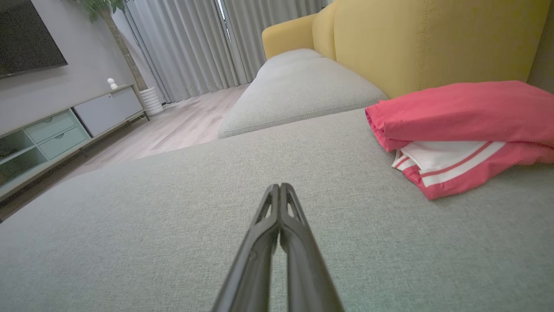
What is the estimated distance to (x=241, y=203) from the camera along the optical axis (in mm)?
256

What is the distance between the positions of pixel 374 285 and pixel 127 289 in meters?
0.224

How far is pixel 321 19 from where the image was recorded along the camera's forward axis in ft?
5.514

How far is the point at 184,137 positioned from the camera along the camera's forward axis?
6.067ft

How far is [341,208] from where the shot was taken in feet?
0.711

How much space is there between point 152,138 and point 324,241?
2307 mm

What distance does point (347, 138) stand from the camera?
1.078 feet

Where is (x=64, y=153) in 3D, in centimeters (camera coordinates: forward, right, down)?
(175.8, -182.7, -16.6)

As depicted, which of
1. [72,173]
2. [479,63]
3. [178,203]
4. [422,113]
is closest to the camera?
[422,113]

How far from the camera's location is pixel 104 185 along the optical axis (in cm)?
40.8

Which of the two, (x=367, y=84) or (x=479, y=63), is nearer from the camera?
(x=479, y=63)

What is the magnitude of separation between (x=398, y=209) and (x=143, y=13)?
431.3 cm

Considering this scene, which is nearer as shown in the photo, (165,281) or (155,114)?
(165,281)

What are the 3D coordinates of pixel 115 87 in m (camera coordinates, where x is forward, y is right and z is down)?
(2.591, -2.017, -1.067)

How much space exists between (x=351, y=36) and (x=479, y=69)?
2.156 feet

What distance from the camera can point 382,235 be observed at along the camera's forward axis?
7.28 inches

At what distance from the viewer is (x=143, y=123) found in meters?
2.776

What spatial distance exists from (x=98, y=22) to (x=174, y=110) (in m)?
1.397

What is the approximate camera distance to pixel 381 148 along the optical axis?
0.286 metres

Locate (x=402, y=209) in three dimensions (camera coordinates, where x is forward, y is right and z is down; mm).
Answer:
(200, 118, 35)

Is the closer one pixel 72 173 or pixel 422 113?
pixel 422 113

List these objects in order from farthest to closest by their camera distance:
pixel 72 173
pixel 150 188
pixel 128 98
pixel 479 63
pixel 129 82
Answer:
1. pixel 129 82
2. pixel 128 98
3. pixel 72 173
4. pixel 479 63
5. pixel 150 188

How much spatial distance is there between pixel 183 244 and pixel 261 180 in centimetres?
11.7
